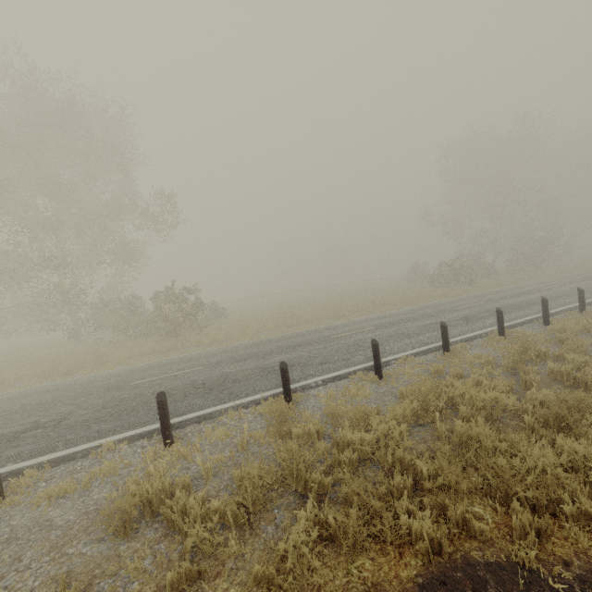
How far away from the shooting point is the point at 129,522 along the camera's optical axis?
12.1 ft

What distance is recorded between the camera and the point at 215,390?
26.0 ft

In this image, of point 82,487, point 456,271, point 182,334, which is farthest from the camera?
point 456,271

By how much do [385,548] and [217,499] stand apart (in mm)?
2257

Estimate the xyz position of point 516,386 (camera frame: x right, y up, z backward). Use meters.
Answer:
(4.75, -1.94, -6.38)

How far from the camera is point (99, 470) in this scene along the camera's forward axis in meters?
5.18

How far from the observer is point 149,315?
19.6 metres

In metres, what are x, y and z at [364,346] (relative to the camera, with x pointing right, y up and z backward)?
(2.41, -1.76, -10.35)

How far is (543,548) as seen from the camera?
306 centimetres

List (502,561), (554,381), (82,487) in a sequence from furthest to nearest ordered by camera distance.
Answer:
1. (554,381)
2. (82,487)
3. (502,561)

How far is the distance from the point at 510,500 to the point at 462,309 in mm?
12628

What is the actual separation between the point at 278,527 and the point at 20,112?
26275mm

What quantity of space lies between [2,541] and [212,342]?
12166 mm

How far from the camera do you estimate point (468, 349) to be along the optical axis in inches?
364

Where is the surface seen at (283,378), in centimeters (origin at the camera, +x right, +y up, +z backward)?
(-28, -186, -664)

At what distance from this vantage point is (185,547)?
3.27 metres

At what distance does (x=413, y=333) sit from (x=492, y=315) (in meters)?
4.16

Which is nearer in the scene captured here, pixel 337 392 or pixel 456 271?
pixel 337 392

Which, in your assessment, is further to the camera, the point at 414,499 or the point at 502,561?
the point at 414,499

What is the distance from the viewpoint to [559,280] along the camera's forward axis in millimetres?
21141

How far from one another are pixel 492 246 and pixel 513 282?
10838 millimetres

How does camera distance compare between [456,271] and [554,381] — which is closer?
[554,381]

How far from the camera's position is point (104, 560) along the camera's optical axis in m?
3.41
